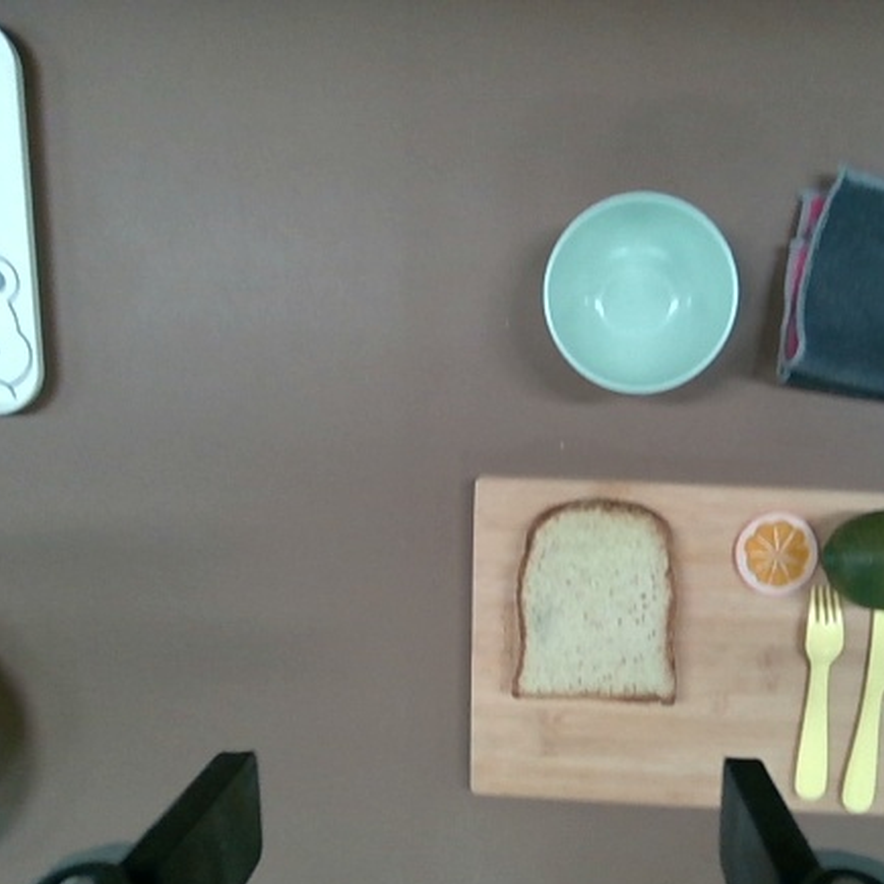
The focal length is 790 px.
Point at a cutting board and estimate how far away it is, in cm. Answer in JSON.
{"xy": [740, 665], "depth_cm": 56.0}
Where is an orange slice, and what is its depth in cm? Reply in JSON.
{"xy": [777, 549], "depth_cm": 54.1}
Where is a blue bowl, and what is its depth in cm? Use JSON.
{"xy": [641, 275], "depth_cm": 52.1}
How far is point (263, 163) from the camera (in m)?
0.539
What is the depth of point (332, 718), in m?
0.596
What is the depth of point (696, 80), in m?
0.516
